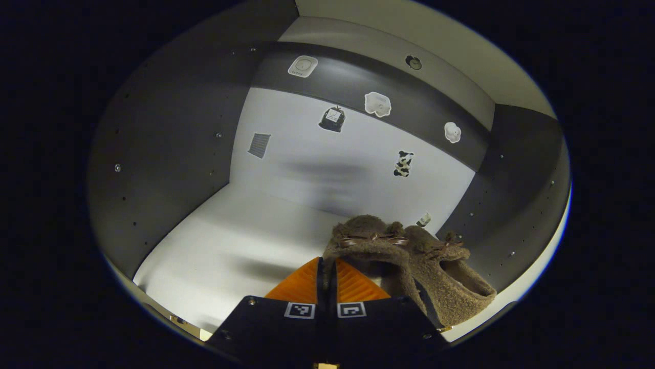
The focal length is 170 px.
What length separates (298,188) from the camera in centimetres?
27.5

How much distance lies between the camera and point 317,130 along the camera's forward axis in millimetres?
233

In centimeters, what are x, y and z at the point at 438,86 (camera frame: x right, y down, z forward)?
(19.8, -20.5, 18.7)

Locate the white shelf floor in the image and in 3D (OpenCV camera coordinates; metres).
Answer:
(230, 241), at (-0.117, 0.073, 0.163)

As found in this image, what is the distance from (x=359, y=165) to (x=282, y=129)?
0.453ft

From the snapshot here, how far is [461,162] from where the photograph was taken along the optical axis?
0.826 feet

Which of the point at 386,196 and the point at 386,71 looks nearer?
the point at 386,71

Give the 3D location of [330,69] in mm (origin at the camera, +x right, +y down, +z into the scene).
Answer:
(5, -201, 187)

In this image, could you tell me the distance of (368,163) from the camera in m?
0.257

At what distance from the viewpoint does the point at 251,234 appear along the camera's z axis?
0.186 meters

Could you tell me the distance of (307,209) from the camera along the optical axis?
28.2cm

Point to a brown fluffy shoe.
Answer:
[366,243]

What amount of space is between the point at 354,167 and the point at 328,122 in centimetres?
8.9

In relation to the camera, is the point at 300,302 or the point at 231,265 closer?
the point at 300,302

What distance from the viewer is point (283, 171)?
0.857ft

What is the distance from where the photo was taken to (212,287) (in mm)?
102

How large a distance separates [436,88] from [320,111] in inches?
8.53

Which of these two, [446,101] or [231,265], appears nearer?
[231,265]

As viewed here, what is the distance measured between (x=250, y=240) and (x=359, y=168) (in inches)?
7.95
